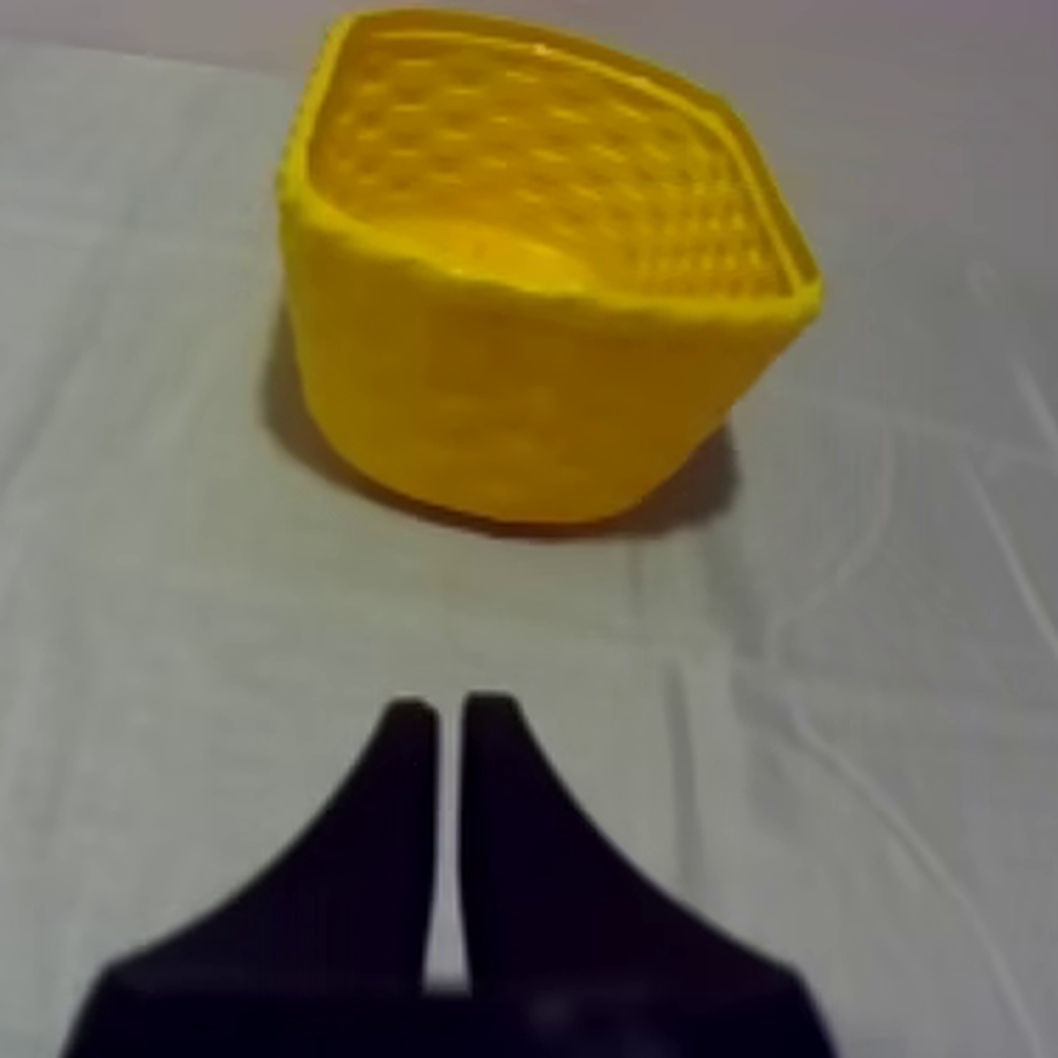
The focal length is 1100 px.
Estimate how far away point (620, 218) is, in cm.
48.4
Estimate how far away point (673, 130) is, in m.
0.456
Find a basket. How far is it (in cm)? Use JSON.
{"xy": [544, 327], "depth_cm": 30.5}
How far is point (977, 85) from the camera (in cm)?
58.5
